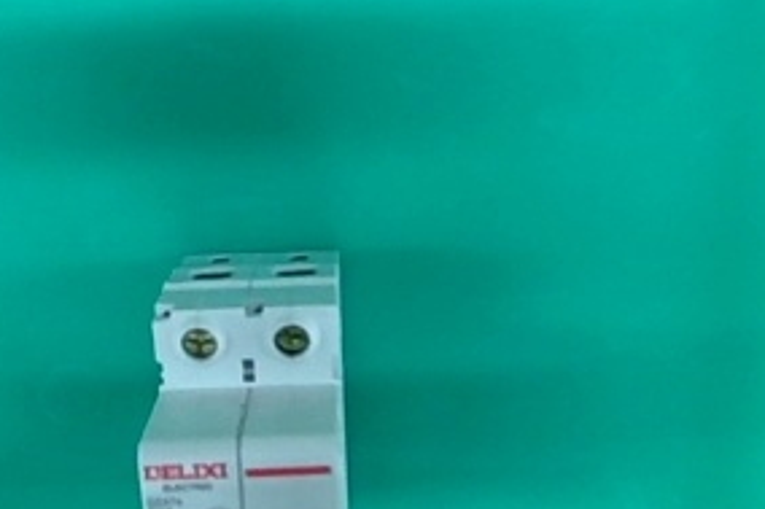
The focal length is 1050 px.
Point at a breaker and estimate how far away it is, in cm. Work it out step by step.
Position in the image: (251, 440)
Edge pixels: (138, 471), (345, 463)
Apparent span = √((345 − 138)² + (471 − 463)²) = 207 px
Physical span ≈ 3.6 cm
Distance from the camera = focal length × physical span ÷ apparent span = 1050 × 3.6 ÷ 207 = 18.3 cm
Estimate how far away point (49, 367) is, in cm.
24.5
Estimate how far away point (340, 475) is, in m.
0.18
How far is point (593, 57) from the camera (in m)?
0.23
